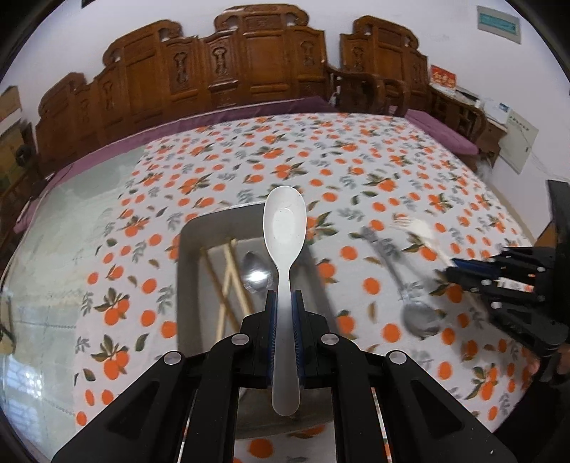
* **measured distance the open metal utensil box located at (185, 285) to the white plastic spoon located at (285, 228):** 11.0 centimetres
* **measured distance the spot at pixel (374, 211) to the metal spoon located at (255, 272):** 19.6 centimetres
* **measured distance the spot at pixel (298, 122) to the spot at pixel (272, 160):** 22.3 centimetres
* **measured distance the spot at pixel (366, 150) to the spot at pixel (174, 268):** 42.9 centimetres
* **measured distance the spot at pixel (279, 149) to the spot at pixel (210, 110):** 88.0 centimetres
* **farther item, the metal spoon located at (255, 272) vs the white plastic spoon located at (285, 228):** the metal spoon
* **closer to camera (the open metal utensil box located at (185, 285) vs the spot at pixel (174, 268)):** the open metal utensil box located at (185, 285)
* **range to the spot at pixel (366, 150):** 42.3 centimetres
